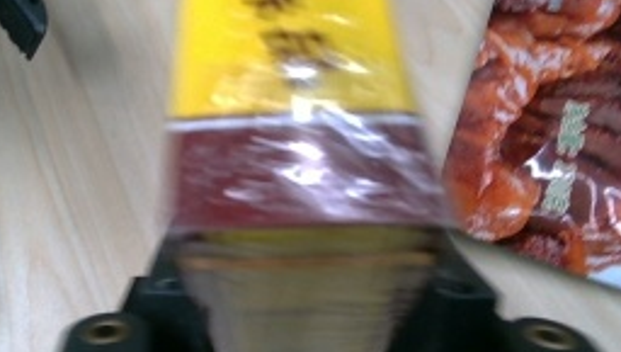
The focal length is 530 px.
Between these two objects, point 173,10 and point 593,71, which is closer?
point 593,71

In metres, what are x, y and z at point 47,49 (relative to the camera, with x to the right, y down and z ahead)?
(-0.117, -0.056, 0.224)

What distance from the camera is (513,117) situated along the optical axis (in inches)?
7.77

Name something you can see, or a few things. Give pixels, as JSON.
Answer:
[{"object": "box", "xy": [292, 61]}]

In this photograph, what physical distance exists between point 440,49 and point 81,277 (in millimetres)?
165

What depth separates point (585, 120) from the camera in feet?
0.635

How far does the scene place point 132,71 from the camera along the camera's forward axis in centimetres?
21.7

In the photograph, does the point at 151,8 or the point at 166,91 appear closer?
the point at 166,91

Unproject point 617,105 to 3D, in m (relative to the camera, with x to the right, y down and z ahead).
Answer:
(0.104, -0.024, 0.196)

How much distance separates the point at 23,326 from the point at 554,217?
173 millimetres

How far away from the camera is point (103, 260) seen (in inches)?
6.70

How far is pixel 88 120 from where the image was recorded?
0.203 metres

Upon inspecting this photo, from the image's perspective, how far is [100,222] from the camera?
178mm

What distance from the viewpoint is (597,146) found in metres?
0.188

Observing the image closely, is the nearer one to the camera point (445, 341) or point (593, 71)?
point (445, 341)

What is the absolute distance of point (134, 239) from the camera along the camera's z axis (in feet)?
0.574

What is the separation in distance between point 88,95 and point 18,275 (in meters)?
0.080

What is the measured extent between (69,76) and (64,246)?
0.082 metres
